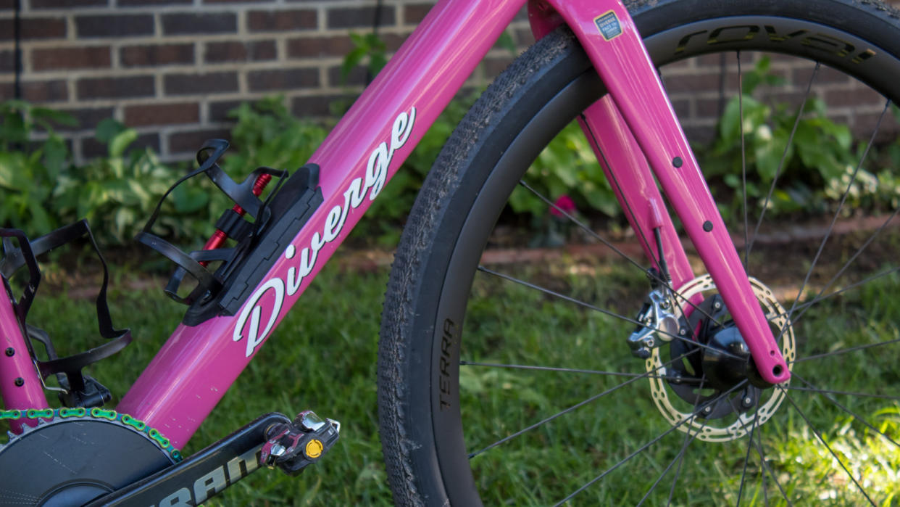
Query: How long is the water bottle cage at <223, 224> physically in m? Just the number.
Result: 0.13
Query: how wide is the disc brake caliper, more than 0.03 m? (Y/N)
Result: Y
Query: 0.047 m: is the water bottle cage at <223, 224> wider than that? (Y/N)
Result: Y
Query: Find the distance between the disc brake rotor at <743, 417> and the camera. (Unit: m) Just the number.
Result: 1.26
Query: What's the disc brake rotor at <743, 417>'s width in m? Just the number.
Result: 0.16
